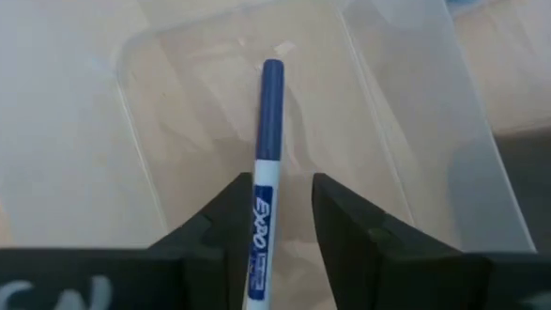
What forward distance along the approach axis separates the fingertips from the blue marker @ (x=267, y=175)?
3 cm
